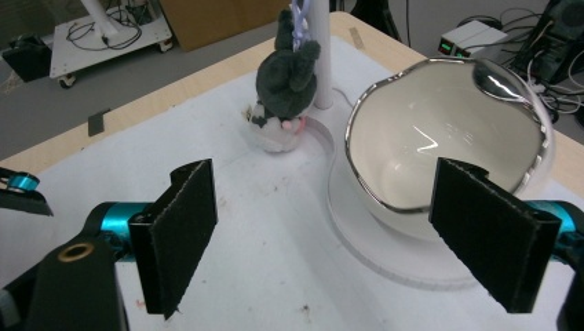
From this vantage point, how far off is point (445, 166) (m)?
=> 0.095 m.
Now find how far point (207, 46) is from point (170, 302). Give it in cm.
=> 187.3 cm.
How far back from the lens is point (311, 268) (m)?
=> 0.246 m.
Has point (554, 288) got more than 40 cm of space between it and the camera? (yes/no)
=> No.
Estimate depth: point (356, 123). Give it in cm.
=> 24.1 cm.
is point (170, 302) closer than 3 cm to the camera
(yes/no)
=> No.
